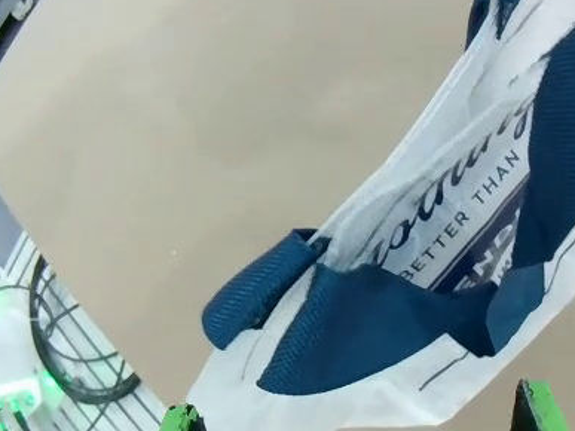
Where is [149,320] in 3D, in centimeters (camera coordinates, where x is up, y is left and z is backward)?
(-9.3, 12.7, -47.6)

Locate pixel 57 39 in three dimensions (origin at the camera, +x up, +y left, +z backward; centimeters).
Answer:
(22.1, 28.3, -60.6)

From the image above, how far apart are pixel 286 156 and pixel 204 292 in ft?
0.44

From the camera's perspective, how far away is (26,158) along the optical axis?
0.59 meters

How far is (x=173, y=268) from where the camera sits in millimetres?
474

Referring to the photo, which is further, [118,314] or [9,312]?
[9,312]

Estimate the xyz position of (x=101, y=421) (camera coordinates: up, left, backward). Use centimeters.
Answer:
(-25.5, 24.1, -62.9)

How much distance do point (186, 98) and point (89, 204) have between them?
14.5 centimetres

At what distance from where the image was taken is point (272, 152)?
0.46 m

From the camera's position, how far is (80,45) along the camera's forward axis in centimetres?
58.1

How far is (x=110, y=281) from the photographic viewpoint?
0.50 meters

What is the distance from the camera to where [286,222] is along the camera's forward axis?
0.44 meters

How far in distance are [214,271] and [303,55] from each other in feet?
0.66

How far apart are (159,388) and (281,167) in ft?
0.73

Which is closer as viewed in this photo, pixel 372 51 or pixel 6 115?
pixel 372 51

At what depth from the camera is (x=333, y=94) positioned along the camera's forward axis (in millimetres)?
444

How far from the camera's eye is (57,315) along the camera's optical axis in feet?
2.16

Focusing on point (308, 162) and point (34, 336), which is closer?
point (308, 162)

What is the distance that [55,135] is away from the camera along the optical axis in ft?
1.87

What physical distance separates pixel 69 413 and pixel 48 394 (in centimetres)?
4.1

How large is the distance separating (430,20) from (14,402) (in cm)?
66.5
